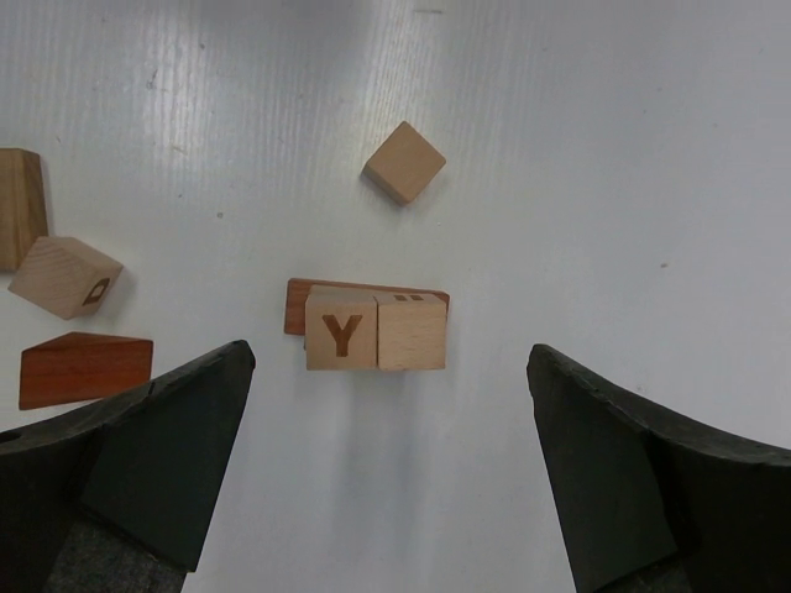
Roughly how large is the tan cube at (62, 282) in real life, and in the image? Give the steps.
Actual span: about 3.8 cm
Endpoints: (47, 310), (84, 243)
Span in pixels = sqrt((84 - 47)^2 + (310 - 243)^2) = 77 px
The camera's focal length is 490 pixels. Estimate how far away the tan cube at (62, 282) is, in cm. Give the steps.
Depth = focal length * actual span / span in pixels = 490 * 3.8 / 77 = 24.2 cm
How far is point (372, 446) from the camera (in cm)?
29.2
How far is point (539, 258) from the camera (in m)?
0.293
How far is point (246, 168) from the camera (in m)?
0.263
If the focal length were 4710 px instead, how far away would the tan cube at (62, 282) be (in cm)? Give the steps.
Depth = focal length * actual span / span in pixels = 4710 * 3.8 / 77 = 232.4 cm
